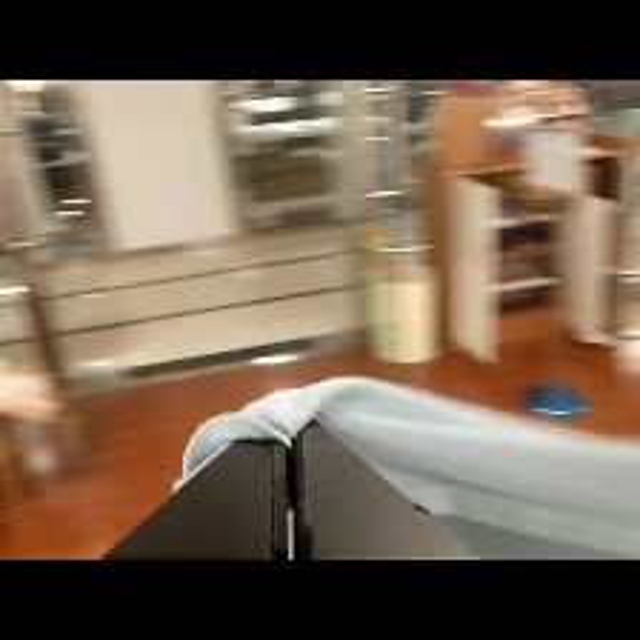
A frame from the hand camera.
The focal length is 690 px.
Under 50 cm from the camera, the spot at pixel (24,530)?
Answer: Nope
